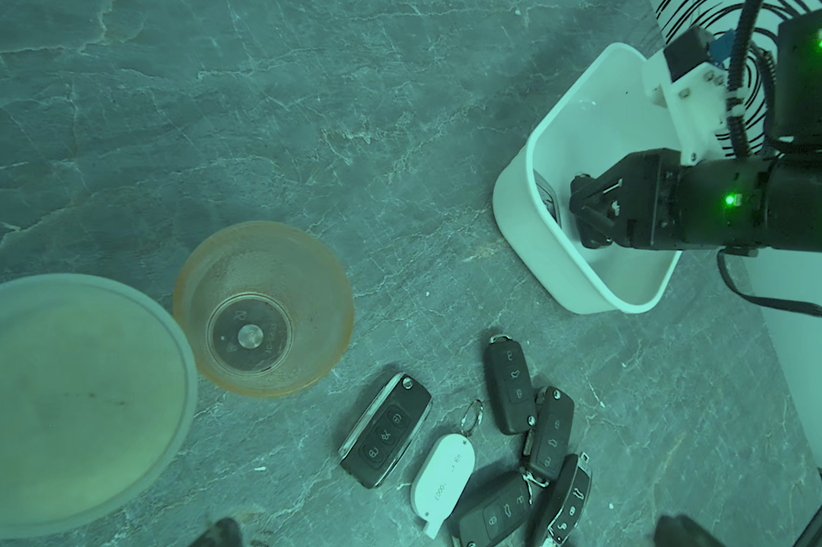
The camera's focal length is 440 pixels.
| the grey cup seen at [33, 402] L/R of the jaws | left |
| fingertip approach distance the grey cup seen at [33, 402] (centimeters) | 3 |
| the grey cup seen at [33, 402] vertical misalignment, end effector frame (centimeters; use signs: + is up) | +1 |
